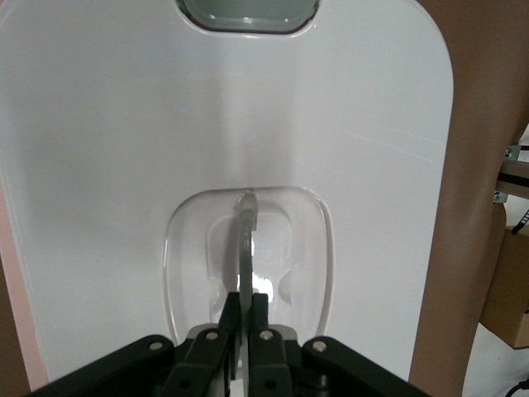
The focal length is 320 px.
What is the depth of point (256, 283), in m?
0.18
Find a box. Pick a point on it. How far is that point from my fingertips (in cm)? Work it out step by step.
Where the fingertips would meet: at (247, 323), depth ≈ 16.4 cm
Box: at (506, 312), depth ≈ 47.2 cm
Ahead = object depth - fingertip depth = 47.2 - 16.4 = 30.8 cm
Right of the fingertips ≈ 36.6 cm
Down from the fingertips ≈ 10.2 cm
Total distance = √(ahead² + right² + down²) = √(30.8² + 36.6² + 10.2²) = 48.9 cm
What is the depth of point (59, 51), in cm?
15.7
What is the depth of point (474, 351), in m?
0.53
